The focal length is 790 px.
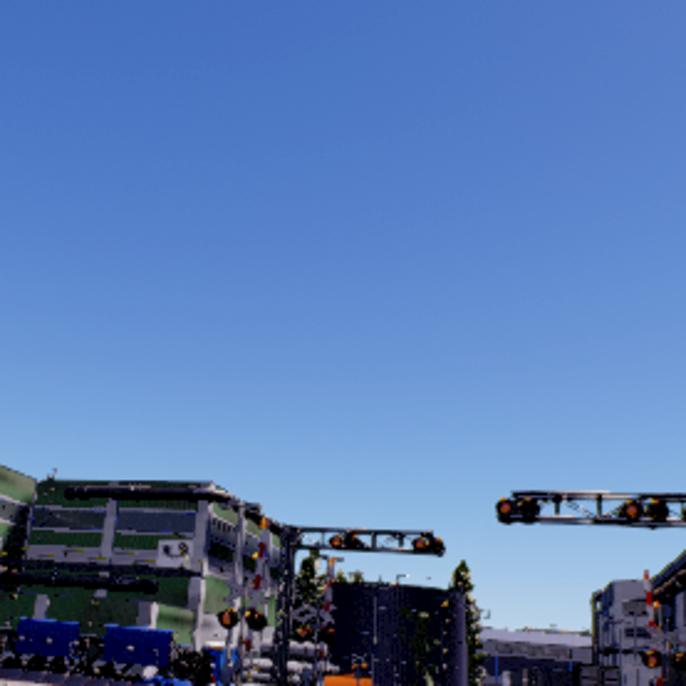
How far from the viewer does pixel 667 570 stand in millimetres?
56908

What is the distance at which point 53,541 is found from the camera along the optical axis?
6147cm

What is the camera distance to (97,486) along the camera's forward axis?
200 ft

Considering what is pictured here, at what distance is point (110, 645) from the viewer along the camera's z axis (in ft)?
133

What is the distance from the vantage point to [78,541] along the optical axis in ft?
200

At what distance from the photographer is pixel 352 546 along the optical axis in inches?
1537

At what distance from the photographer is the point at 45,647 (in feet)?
135

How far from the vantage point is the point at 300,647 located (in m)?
66.8
